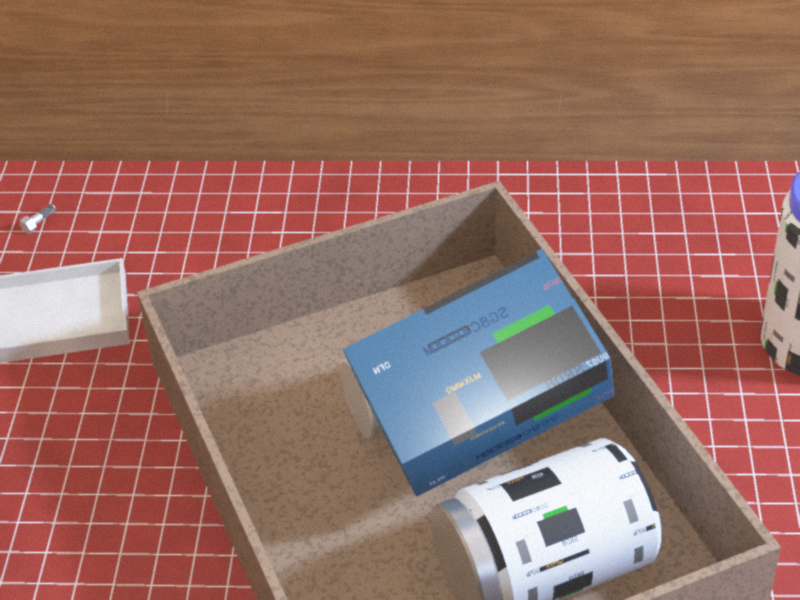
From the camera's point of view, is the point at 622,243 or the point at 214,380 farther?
the point at 622,243

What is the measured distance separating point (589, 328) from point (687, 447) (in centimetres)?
10.7

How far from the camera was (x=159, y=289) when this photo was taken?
3.779ft

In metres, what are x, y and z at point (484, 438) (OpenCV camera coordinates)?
(0.056, 0.091, 1.013)

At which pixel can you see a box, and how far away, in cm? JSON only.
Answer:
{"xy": [481, 371], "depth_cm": 100.9}

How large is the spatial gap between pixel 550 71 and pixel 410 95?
0.13m

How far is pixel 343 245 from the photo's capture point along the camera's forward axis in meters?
1.20

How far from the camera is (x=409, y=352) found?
102.4cm

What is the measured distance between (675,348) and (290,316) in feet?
0.99

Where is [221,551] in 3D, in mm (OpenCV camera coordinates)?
(-123, 174, 1067)

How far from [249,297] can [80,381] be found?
0.477ft

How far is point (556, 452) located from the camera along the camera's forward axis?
3.662ft

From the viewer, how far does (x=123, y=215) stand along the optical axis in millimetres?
1333

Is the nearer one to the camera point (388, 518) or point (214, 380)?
point (388, 518)

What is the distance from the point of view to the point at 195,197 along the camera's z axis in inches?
53.02

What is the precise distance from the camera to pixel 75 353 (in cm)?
121.3

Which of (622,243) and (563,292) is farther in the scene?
(622,243)

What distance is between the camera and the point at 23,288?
126.5 centimetres
